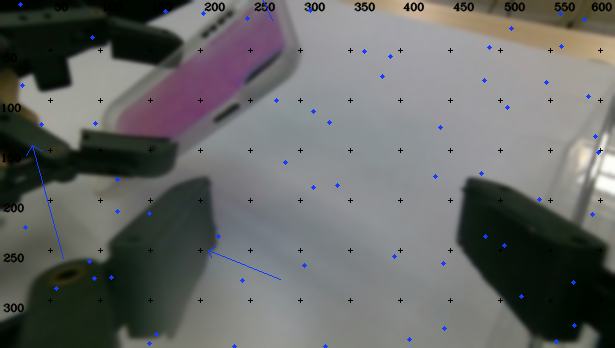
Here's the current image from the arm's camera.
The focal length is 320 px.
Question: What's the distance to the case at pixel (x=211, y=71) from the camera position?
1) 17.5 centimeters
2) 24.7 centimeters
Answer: 1

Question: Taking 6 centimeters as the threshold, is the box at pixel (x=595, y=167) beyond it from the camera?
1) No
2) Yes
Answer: 2

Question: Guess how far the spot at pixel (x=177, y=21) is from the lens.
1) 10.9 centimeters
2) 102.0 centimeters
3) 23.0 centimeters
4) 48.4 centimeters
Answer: 4

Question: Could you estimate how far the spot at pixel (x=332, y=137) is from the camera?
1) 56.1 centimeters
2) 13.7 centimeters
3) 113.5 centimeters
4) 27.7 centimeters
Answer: 4

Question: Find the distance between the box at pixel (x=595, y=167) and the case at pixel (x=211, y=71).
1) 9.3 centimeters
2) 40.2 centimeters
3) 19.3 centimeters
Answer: 3

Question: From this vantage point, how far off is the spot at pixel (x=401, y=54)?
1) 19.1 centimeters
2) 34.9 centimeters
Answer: 2

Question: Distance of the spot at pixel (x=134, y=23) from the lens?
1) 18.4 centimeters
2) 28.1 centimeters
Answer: 1

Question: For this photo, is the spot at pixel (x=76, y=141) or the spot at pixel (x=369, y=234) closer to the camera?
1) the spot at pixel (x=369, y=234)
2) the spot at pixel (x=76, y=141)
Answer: 1

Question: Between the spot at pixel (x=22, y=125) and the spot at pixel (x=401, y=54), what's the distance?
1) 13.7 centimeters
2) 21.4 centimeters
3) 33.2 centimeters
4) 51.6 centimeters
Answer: 3

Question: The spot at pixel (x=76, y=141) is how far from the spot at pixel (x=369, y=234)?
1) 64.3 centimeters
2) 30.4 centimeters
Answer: 2

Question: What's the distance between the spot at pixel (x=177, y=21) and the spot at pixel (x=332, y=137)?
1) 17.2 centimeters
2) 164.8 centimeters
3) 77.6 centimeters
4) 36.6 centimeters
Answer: 4

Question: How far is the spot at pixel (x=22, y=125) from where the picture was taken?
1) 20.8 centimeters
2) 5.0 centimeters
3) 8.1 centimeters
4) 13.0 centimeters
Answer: 4

